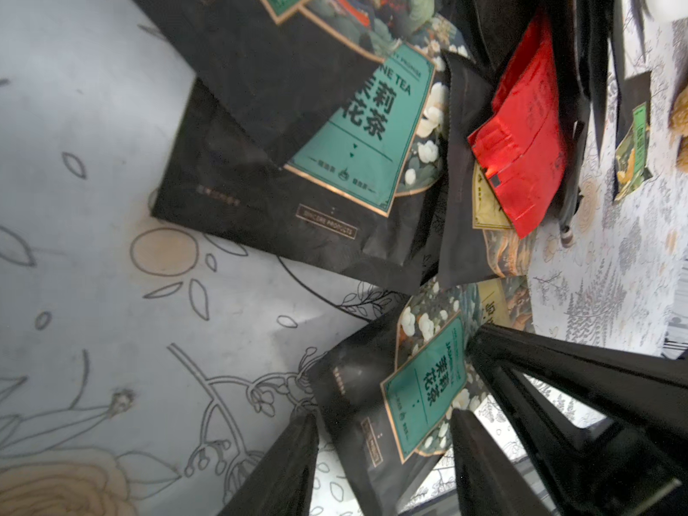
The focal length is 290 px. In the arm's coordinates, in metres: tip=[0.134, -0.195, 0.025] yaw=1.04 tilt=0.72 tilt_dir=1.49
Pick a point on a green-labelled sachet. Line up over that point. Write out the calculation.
Green-labelled sachet: at (425, 392)
Where the gripper would land: (370, 415)
Gap right in the image: about 0.027 m
Gap up in the image: about -0.003 m
Image right, in the arm's axes = (cos(yaw), sin(yaw)) = (cos(1.04), sin(1.04)) = (0.506, 0.862)
Image up, in the arm's axes = (-sin(yaw), cos(yaw)) = (-0.862, 0.506)
Move = gap right * image right + gap up * image up = 0.027 * (0.506, 0.862) + (-0.003) * (-0.862, 0.506) = (0.016, 0.022) m
New position = tip + move = (0.134, -0.195) + (0.016, 0.022) = (0.150, -0.173) m
Length of the move = sqrt(0.016^2 + 0.022^2) = 0.027 m
Lined up before moving (within 0.02 m)? 0.027 >= 0.02, so no
